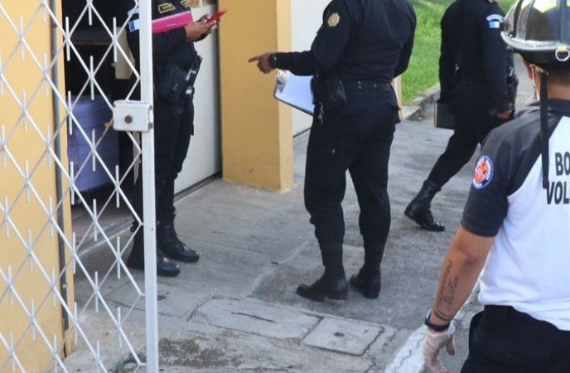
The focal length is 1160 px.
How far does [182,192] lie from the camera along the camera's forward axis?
25.9 ft

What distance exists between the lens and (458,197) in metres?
8.50

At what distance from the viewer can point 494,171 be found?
3.01 meters

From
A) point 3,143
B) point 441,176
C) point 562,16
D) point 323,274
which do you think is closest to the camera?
point 562,16

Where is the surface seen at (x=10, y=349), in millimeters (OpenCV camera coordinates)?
(-1068, 634, 4552)

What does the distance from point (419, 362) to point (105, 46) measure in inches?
123

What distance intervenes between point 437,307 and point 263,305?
292 centimetres

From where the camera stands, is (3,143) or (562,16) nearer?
(562,16)

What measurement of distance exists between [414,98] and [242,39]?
393cm

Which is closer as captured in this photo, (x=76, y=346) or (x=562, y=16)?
(x=562, y=16)

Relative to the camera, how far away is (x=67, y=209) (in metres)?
5.11

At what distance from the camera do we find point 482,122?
7.40 metres

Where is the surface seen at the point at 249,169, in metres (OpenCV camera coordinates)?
(-0.25, -0.12, 8.17)

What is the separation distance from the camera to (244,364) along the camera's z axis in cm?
535

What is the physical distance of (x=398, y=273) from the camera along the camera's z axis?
6801 mm

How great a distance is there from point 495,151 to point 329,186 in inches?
123

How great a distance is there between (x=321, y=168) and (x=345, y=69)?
538mm

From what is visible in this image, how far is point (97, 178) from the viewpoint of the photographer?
7.30 m

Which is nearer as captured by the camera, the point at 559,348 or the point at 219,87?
the point at 559,348

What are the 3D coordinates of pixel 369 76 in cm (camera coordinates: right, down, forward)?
(44, -57, 604)

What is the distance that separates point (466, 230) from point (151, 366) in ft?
5.25

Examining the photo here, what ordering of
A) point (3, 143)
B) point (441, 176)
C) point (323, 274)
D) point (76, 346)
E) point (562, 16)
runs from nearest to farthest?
1. point (562, 16)
2. point (3, 143)
3. point (76, 346)
4. point (323, 274)
5. point (441, 176)

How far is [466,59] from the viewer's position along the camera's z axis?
7.33m
